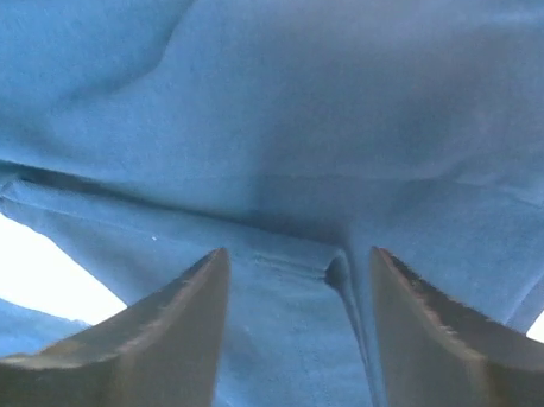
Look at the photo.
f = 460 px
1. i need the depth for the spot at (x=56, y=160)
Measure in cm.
17.7 centimeters
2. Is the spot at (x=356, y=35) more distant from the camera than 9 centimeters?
Yes
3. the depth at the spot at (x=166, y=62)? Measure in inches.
6.2 inches
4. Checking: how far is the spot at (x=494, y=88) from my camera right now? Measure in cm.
13.3 centimeters
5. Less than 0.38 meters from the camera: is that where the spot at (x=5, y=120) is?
Yes
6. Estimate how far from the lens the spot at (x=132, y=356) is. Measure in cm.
7.1 centimeters
